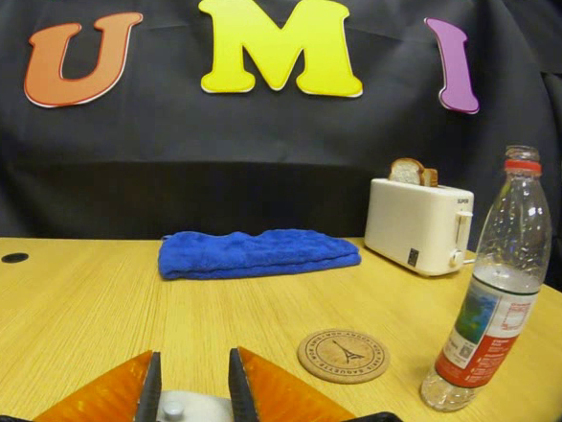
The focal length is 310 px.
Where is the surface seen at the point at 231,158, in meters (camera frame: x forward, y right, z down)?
(0.570, -0.091, -0.113)

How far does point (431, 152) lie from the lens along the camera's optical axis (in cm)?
64.6

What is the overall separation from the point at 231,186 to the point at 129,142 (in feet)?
0.74

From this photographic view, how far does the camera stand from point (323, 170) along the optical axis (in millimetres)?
605

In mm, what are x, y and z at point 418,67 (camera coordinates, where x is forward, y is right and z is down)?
(599, 350, -375)

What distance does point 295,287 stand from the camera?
1.338ft

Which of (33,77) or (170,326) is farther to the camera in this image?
(33,77)

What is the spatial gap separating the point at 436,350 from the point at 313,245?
0.30 meters

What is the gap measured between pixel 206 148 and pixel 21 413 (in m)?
0.55

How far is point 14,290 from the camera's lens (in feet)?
0.91

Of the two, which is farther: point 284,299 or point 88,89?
point 88,89

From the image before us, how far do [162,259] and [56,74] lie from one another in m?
0.55

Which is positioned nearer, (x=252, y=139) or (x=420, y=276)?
(x=420, y=276)

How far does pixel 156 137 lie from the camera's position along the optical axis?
0.54 metres

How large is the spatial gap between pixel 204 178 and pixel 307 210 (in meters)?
0.22

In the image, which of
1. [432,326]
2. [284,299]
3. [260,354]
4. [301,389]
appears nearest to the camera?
[301,389]

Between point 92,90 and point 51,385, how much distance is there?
62.0 centimetres

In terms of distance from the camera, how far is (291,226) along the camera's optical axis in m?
0.62

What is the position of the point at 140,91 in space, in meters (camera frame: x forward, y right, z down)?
(0.531, -0.267, -0.283)

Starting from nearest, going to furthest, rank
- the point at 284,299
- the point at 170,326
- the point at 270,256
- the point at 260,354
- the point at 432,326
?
the point at 260,354 → the point at 170,326 → the point at 432,326 → the point at 284,299 → the point at 270,256

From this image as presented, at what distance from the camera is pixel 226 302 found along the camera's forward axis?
1.131 ft

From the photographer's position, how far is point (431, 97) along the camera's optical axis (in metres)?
0.61

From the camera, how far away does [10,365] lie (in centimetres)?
14.7
